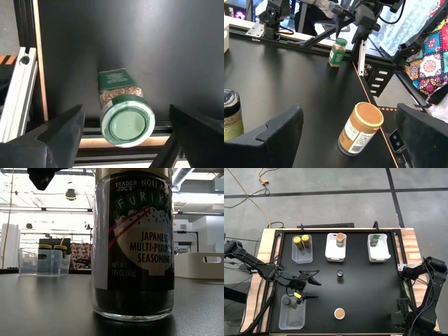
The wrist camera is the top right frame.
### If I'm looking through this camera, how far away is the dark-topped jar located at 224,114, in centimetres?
Its depth is about 21.6 cm.

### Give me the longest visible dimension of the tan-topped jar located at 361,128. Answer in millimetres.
Roughly 123 mm.

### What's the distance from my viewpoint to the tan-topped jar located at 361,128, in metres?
Its depth is about 0.273 m.

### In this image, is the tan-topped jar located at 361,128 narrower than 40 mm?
no

